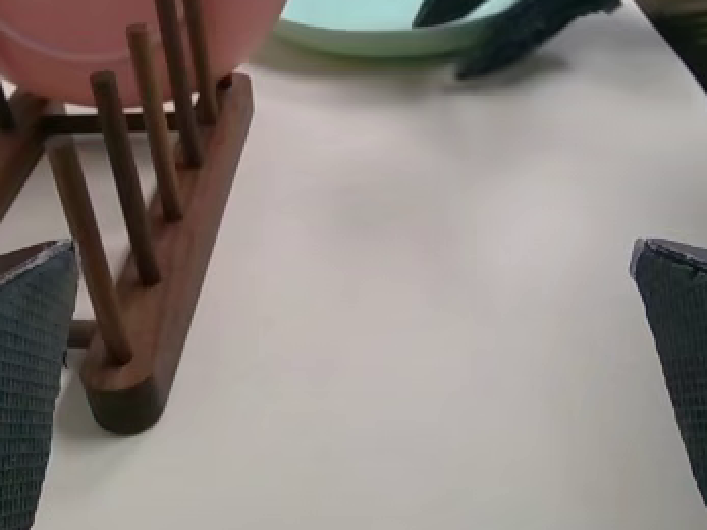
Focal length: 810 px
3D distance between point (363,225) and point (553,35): 7 in
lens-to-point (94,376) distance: 10 in
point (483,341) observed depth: 11 in
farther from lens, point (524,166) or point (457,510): point (524,166)
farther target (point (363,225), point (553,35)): point (553,35)
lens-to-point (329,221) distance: 13 in
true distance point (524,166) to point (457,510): 7 in
